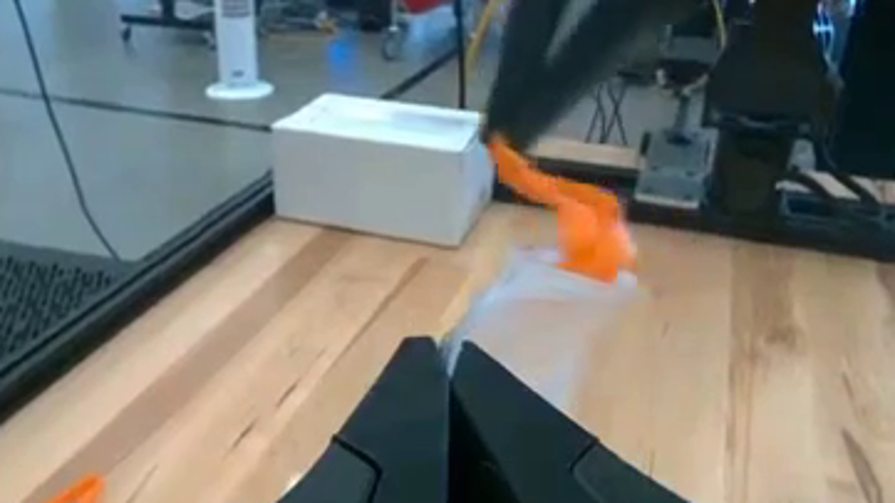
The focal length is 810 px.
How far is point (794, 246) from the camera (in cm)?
61.9
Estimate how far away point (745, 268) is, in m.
0.590
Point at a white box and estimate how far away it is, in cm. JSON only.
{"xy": [378, 162], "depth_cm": 61.2}
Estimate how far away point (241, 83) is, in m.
3.555
